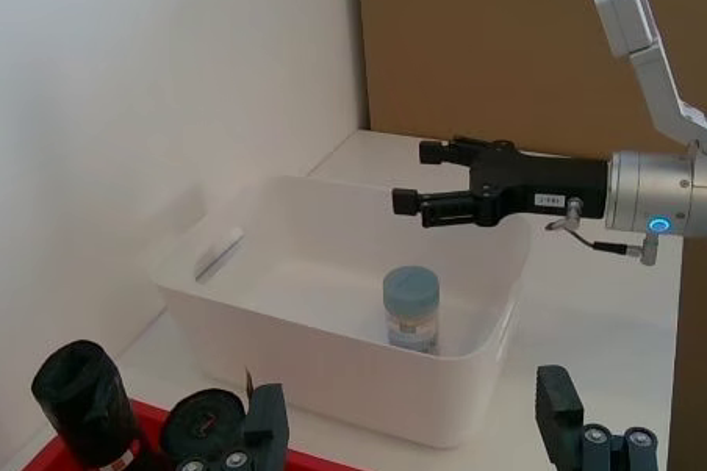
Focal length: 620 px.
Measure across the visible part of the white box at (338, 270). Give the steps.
Actual size ≈ 21.9 cm
Opposite edges: (309, 409), (357, 186)
Size in the image = sqrt((357 - 309)^2 + (409 - 186)^2) = 228 px
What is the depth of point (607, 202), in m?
0.42
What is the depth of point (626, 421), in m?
0.50
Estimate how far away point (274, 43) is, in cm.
76.0
